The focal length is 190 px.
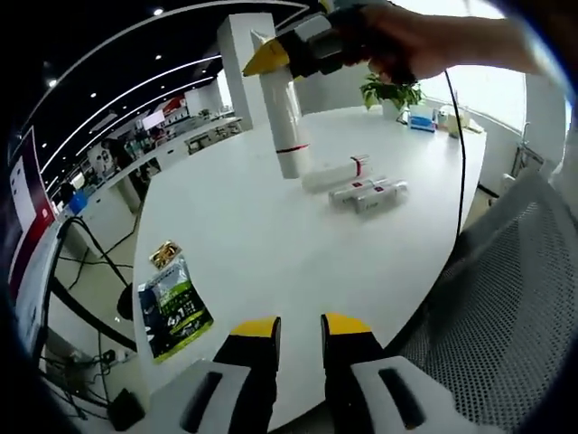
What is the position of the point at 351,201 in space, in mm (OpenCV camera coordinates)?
(90, -47, 311)

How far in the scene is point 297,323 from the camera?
0.611 ft

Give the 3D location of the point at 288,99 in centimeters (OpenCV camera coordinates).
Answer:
(-1.0, -13.4, 16.6)

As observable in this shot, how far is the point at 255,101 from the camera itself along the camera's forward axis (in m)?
2.230

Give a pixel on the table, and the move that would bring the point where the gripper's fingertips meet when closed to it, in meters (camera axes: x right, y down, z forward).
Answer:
(271, 235), offset (-0.039, -0.040, 0.172)

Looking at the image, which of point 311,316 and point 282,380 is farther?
point 311,316

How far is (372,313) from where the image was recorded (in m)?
0.180

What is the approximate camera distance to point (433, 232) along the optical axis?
0.244 metres

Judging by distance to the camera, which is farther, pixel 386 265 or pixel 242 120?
pixel 242 120

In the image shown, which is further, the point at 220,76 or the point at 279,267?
the point at 220,76

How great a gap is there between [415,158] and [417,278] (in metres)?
0.412

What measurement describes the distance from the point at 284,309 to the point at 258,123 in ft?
9.249

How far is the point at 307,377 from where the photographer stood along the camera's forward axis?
0.140 m

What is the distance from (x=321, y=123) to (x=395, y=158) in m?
0.587

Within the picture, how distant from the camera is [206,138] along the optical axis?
3548mm

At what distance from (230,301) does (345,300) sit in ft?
0.455

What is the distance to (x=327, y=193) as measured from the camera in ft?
1.193

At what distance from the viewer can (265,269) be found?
0.812 ft
